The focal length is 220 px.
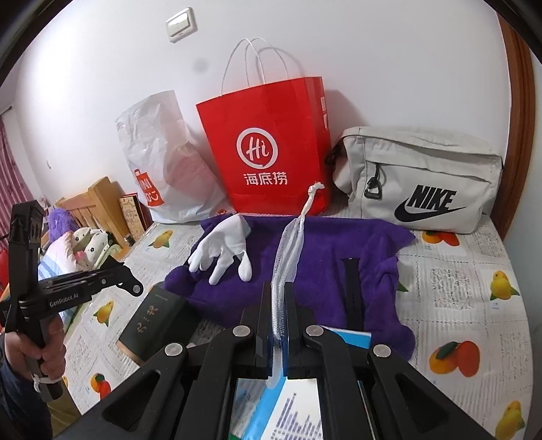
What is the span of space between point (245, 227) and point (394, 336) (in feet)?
1.00

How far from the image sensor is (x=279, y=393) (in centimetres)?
15.2

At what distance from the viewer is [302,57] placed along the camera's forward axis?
1.185ft

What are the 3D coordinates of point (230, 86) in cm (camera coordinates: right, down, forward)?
(-9.9, -32.7, 44.9)

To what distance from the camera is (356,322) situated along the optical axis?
23.4 centimetres

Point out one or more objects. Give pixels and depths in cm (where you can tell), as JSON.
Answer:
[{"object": "purple towel", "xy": [326, 254], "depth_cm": 35.1}, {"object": "red paper bag", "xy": [270, 148], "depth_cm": 38.6}, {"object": "white glove", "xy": [224, 250], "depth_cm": 36.1}, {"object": "black strap", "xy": [352, 292], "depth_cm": 27.7}, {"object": "grey Nike bag", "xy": [424, 176], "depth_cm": 29.1}, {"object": "white mesh drawstring pouch", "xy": [287, 254]}]

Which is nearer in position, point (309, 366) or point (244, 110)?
point (309, 366)

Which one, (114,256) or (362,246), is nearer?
(362,246)

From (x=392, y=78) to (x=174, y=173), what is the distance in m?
0.51

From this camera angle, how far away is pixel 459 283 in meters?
0.23

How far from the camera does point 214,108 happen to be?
374 mm

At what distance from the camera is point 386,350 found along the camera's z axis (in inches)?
2.32

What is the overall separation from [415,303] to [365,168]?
9.56 inches

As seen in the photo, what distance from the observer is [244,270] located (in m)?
0.34

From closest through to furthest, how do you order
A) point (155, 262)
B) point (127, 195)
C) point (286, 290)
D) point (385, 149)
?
point (286, 290) → point (385, 149) → point (155, 262) → point (127, 195)

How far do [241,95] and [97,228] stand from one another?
53.93 inches

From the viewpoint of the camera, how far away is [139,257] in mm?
474

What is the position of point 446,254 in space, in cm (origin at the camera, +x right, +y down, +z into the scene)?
(31.1, 5.6, 28.6)
